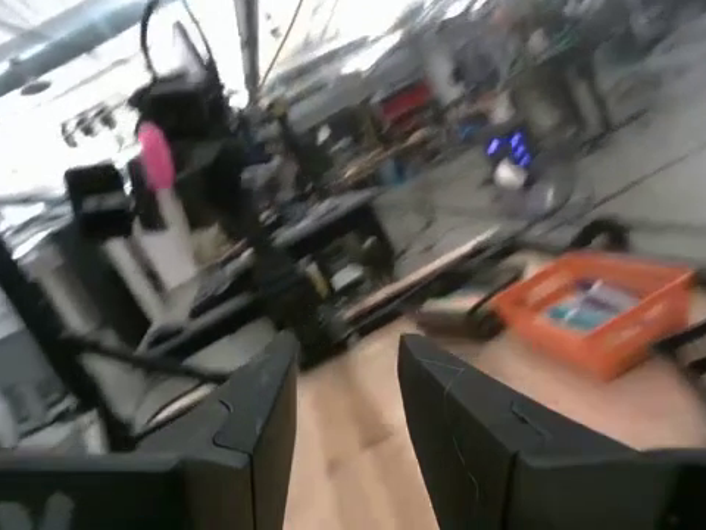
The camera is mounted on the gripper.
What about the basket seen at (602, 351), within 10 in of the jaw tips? no
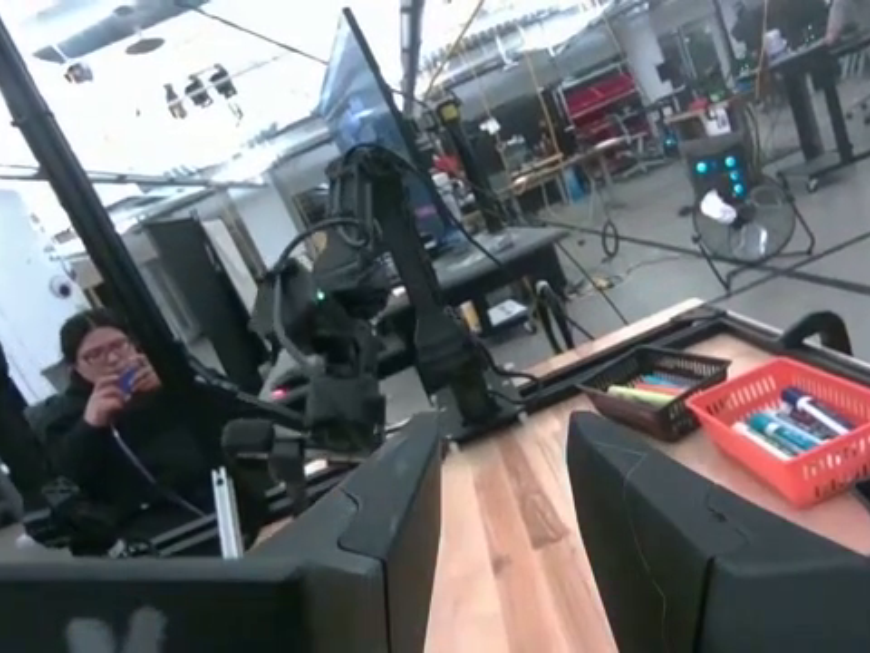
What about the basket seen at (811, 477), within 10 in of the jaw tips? no
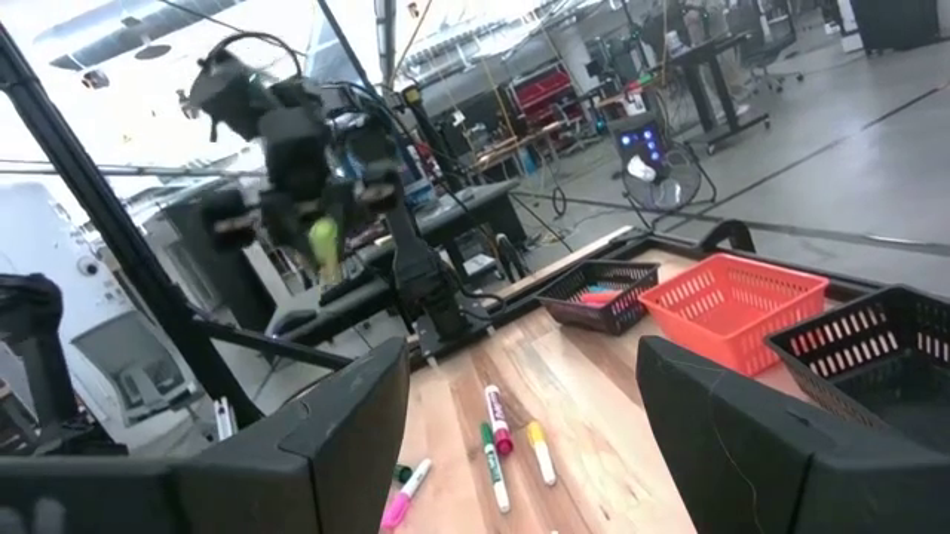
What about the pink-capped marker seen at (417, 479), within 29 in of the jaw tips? yes
